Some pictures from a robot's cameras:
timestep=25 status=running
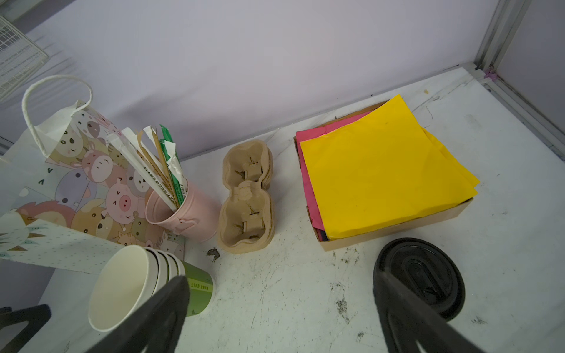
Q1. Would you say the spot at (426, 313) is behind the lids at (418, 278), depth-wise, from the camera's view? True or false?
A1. false

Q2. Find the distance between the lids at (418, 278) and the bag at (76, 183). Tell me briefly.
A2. Roughly 0.455 meters.

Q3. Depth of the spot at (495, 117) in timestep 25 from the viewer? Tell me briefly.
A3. 0.347 meters from the camera.

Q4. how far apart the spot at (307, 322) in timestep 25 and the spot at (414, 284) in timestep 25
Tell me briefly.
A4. Approximately 0.157 meters.

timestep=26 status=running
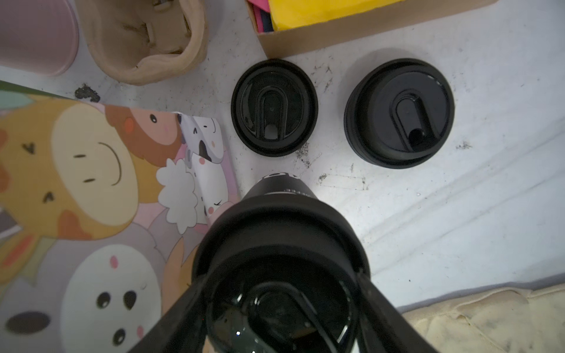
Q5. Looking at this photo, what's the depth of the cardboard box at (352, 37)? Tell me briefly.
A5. It's 0.182 meters away.

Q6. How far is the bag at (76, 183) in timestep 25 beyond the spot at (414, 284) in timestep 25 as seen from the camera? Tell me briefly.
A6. I'd say 0.037 meters.

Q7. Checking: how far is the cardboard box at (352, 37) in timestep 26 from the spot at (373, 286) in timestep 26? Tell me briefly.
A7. The distance is about 0.190 meters.

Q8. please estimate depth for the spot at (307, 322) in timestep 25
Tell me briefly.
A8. Around 0.293 meters.

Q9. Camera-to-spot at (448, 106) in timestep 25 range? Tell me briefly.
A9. Approximately 0.387 meters.

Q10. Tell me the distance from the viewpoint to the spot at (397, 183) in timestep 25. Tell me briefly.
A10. It's roughly 0.307 meters from the lens.

